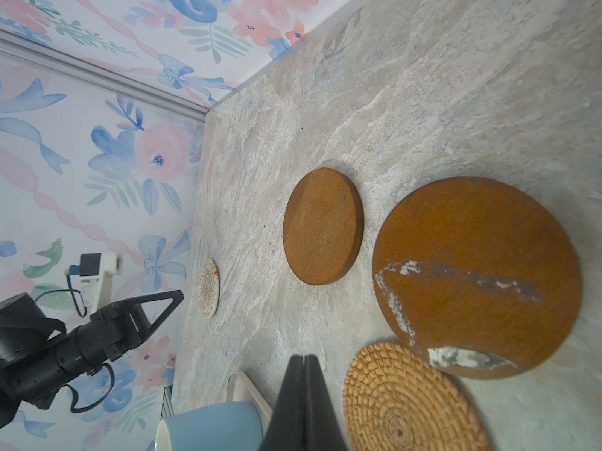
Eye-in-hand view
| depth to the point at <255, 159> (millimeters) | 395 |
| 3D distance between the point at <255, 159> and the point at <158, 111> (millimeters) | 419 |
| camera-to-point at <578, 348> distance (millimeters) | 116 |
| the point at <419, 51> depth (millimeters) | 191 |
